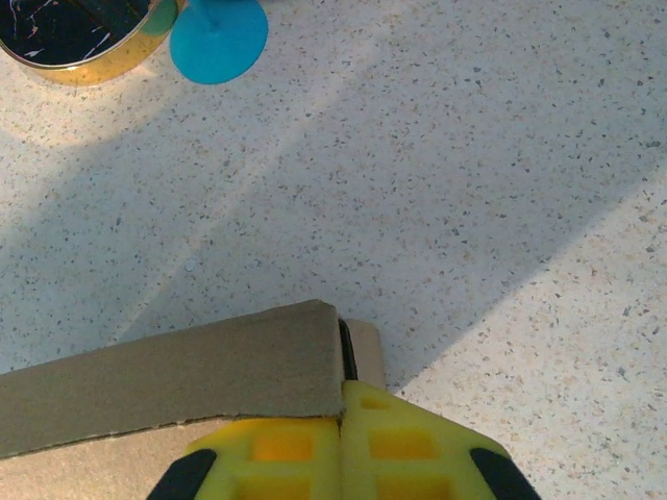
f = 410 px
Prompt: Give me the depth of the spot at pixel (543, 146). Reply in plain English.
Response: 23.9 cm from the camera.

Prompt: What's the distance from my viewpoint to the spot at pixel (388, 239)? Reply in plain English.
Response: The spot at pixel (388, 239) sits about 24.4 cm away.

Prompt: The spot at pixel (614, 236) is how far from the spot at pixel (388, 239)? Reply in plain English.
Response: Looks like 12.4 cm.

Prompt: Estimate the distance between the camera and the spot at pixel (379, 360). Reply in plain English.
Response: Looks like 22.4 cm.

Prompt: distance from the spot at pixel (255, 117) to the spot at pixel (211, 320)? Reply in plain English.
Response: Straight line: 13.7 cm.

Prompt: The spot at pixel (543, 146) from the spot at pixel (151, 41), distance? Reply in plain English.
Response: Looks like 27.8 cm.

Prompt: Given the spot at pixel (151, 41) and the spot at pixel (614, 236), return the one farther from the camera. Reply in plain English.
Response: the spot at pixel (151, 41)

Prompt: the depth at the spot at pixel (255, 117)? Reply in plain English.
Response: 27.5 cm.

